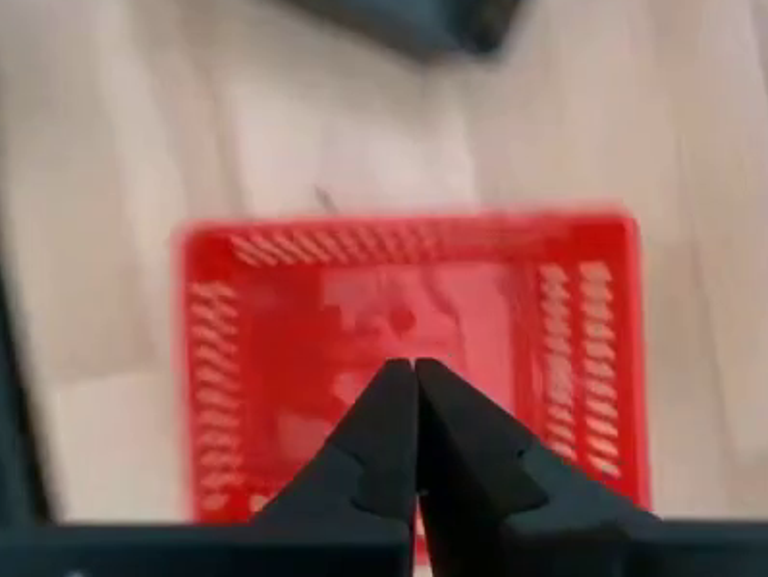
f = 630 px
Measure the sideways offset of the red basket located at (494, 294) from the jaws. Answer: right: 4.8 cm
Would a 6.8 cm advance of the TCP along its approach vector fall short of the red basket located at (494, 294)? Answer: yep
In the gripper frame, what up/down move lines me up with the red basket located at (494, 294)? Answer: down: 3.8 cm
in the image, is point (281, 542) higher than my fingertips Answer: nope
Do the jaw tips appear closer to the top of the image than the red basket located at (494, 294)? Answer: nope
